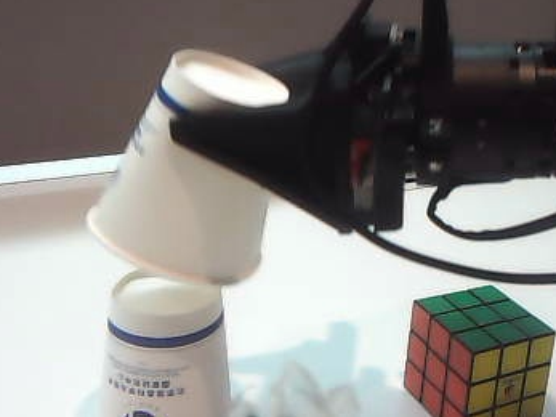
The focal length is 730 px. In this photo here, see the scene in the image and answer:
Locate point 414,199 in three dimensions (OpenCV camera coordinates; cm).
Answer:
(13.5, -0.8, 71.2)

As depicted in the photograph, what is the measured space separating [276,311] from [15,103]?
32.5 cm

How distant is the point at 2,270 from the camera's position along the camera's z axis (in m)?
0.55

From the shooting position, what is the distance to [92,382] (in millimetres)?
434

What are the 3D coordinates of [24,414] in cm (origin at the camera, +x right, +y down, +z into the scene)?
(-13.2, 10.7, 40.7)

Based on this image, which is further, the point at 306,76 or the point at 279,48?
the point at 279,48

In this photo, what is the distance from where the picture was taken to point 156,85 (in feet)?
2.35

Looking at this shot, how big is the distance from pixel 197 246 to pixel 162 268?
0.02 m

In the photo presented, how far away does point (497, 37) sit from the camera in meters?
0.89

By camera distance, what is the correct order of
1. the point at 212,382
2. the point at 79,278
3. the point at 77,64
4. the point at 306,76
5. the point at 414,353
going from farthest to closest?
the point at 77,64 → the point at 79,278 → the point at 414,353 → the point at 212,382 → the point at 306,76

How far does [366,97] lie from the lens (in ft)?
0.89

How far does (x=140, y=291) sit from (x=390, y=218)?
144mm

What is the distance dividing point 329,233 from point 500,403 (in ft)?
0.88

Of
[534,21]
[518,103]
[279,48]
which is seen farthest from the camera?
[534,21]

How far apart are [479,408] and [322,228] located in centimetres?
28.2

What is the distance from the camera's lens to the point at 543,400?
0.40m

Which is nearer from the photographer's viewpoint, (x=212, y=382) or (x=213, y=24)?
(x=212, y=382)

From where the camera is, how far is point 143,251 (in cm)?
31.4

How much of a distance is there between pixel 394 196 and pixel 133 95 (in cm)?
49.2

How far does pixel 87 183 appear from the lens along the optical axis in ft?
2.36

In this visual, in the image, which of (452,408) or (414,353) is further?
(414,353)

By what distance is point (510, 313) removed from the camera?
403mm

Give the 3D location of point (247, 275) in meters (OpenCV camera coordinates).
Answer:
(-0.014, 0.030, 0.335)
